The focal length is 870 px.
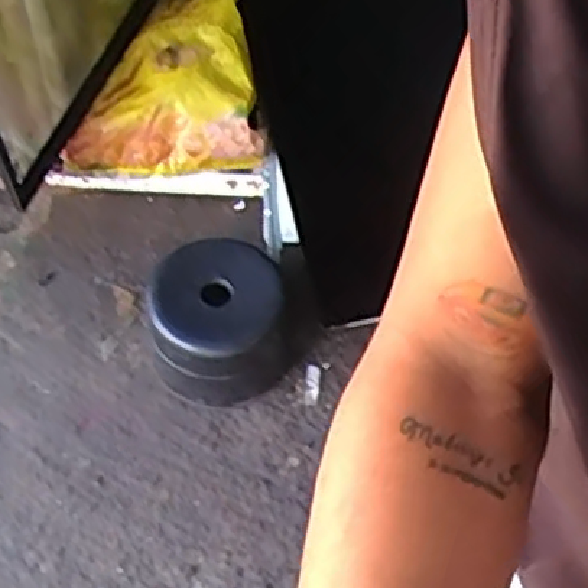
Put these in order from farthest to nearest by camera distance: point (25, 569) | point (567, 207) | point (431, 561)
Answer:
point (25, 569)
point (431, 561)
point (567, 207)

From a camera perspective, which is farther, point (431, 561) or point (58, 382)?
point (58, 382)

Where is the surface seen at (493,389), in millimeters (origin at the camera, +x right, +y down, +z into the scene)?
(81, 39, 355)

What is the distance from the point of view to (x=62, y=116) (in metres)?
1.608

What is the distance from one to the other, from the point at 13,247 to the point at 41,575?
638mm

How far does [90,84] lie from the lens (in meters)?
1.643

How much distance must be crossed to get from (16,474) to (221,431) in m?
0.349

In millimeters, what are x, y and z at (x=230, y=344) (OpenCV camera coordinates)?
(-102, 82, 1384)

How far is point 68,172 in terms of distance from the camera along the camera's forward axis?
5.498 ft

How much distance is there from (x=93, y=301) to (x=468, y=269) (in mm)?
1340

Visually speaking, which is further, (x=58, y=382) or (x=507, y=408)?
(x=58, y=382)

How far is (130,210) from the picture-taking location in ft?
5.641

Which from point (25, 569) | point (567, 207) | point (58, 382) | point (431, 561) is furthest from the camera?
point (58, 382)

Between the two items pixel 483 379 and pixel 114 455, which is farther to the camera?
pixel 114 455

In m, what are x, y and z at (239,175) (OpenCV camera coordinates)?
(-0.105, -0.220, 1.687)

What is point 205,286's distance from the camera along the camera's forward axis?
142.4 cm

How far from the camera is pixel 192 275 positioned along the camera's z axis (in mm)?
1434

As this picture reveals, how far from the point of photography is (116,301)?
62.76 inches

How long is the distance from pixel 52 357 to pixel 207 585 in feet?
1.628

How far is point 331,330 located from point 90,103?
0.610 meters

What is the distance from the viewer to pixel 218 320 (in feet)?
4.589

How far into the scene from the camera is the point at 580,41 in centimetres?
24.6

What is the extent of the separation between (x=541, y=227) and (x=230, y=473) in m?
1.215
